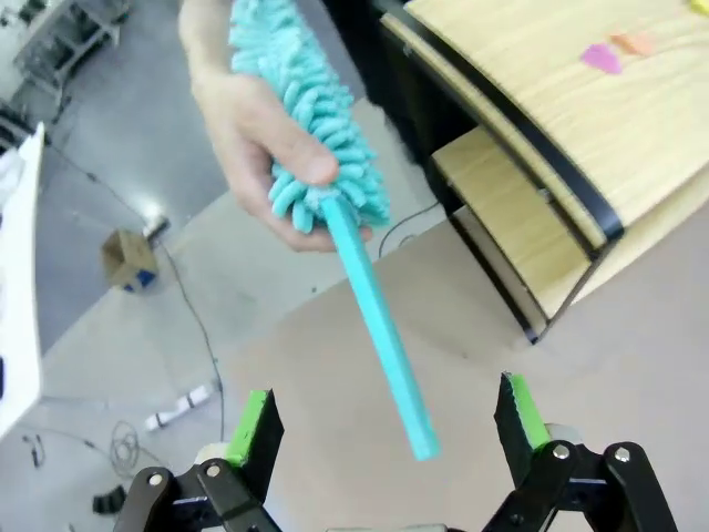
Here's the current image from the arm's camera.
[request] For the log: distance between the spot at pixel (x=167, y=176) and the spot at pixel (x=679, y=232) in centimeters? Reply in plain English.
[reply] Roughly 236.1 centimeters.
[request] Tell me if the spot at pixel (x=471, y=39) is farther away than the spot at pixel (x=679, y=232).
[reply] No
[request] Give me the direct distance from the spot at pixel (x=471, y=39) to the spot at pixel (x=345, y=464). I need it in centimeters. Reply in plain English.
[reply] 48.7 centimeters
[request] the camera and the spot at pixel (x=240, y=222) less than 81 centimeters apart?
[reply] No
[request] please estimate depth for the spot at pixel (x=167, y=176)
I need it in centimeters. Reply in plain English.
[reply] Looks like 210.0 centimeters.
[request] Could you work out the distance between the spot at pixel (x=240, y=222) and the spot at pixel (x=116, y=213) in centimeters? Reply in plain English.
[reply] It comes to 102.7 centimeters.
[request] In this picture, how far from the camera is the spot at pixel (x=378, y=388) in centimeters? Reply in plain English.
[reply] The spot at pixel (x=378, y=388) sits about 50.4 centimeters away.
[request] please estimate depth for the spot at pixel (x=116, y=213)
I need it in centimeters. Reply in plain English.
[reply] 215.6 centimeters from the camera.
